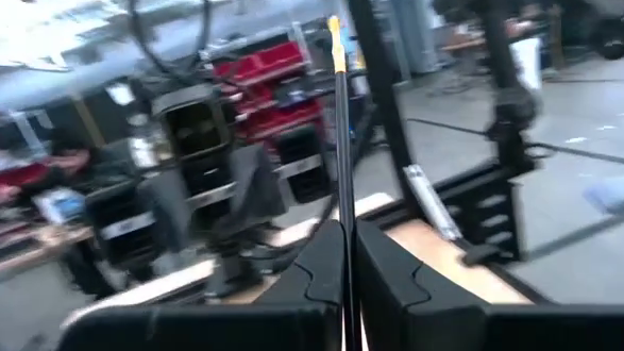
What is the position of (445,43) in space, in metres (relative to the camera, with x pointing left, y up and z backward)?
(-1.976, 1.952, -5.039)

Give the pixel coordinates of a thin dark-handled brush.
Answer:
(339, 145)

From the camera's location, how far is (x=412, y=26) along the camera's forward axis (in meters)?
5.069

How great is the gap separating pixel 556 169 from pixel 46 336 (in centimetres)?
384.0

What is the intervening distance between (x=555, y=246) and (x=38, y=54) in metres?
5.241

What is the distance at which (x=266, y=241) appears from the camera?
74.1cm

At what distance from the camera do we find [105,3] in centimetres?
410.2

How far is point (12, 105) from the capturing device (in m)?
3.992

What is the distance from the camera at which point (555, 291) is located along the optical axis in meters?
1.413

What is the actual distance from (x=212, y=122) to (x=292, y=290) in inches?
9.21

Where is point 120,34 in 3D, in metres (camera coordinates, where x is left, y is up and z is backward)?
(2.333, 1.718, -4.217)

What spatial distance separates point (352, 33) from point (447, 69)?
5.193m

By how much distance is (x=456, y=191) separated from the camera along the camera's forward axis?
684 millimetres

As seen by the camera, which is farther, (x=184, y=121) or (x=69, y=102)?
(x=69, y=102)

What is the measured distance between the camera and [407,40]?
514.9 cm

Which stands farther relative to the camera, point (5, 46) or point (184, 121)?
point (5, 46)

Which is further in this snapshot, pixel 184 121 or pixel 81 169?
pixel 81 169

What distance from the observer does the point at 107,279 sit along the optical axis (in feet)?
7.092
